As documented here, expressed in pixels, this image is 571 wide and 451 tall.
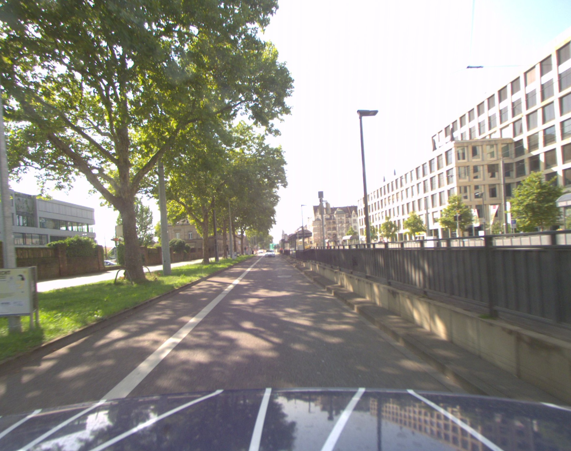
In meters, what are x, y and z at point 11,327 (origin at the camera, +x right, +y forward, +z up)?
(-6.10, 5.57, -2.26)

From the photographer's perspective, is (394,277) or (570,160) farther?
(570,160)

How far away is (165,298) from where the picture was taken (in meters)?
9.00

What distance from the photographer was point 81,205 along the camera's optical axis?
7108cm

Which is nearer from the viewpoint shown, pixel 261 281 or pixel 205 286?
pixel 205 286

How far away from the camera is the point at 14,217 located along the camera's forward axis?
2019 inches

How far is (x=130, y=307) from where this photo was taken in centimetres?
709

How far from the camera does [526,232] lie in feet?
136

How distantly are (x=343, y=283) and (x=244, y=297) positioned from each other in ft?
11.2

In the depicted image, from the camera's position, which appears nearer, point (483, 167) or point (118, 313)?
point (118, 313)

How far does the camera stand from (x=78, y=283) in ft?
49.8

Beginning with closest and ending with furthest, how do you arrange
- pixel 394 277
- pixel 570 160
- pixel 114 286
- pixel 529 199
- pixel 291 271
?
pixel 394 277, pixel 114 286, pixel 291 271, pixel 529 199, pixel 570 160

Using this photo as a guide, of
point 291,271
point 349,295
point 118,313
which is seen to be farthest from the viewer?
point 291,271

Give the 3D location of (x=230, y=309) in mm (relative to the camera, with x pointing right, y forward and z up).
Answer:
(-1595, 7545, -2392)

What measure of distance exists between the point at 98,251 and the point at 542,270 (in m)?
28.8

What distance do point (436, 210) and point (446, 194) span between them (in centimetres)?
449

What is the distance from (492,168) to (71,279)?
6667cm

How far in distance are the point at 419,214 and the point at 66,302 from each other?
59141 mm

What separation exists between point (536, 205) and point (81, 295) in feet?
130

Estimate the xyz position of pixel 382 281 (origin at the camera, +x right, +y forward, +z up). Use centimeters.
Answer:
(217, 634, -130)

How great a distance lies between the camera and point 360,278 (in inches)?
335

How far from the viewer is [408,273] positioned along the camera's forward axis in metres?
5.12

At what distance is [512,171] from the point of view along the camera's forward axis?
55.6 meters
